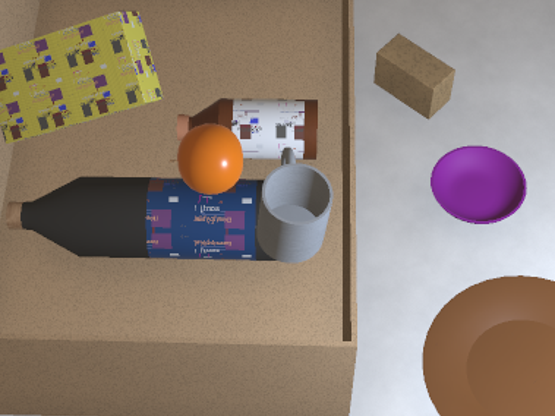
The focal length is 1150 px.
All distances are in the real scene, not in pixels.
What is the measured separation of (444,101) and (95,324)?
1.627 ft

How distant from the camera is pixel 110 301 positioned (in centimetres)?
124.6

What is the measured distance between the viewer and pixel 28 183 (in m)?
1.335

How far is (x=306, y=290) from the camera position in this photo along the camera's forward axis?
1253mm

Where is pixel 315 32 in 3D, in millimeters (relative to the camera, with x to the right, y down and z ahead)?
(48, -220, 1463)

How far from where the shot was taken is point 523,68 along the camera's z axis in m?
1.433

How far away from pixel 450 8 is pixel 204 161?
484 millimetres

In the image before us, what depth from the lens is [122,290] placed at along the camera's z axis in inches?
49.35

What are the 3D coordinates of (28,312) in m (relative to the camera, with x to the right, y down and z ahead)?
(-0.270, 0.113, 1.239)

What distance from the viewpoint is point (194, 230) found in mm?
1211

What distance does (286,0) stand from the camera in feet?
4.903

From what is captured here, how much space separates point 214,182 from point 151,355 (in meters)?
0.210

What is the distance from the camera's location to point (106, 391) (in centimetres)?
112.1

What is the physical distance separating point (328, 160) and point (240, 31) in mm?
228
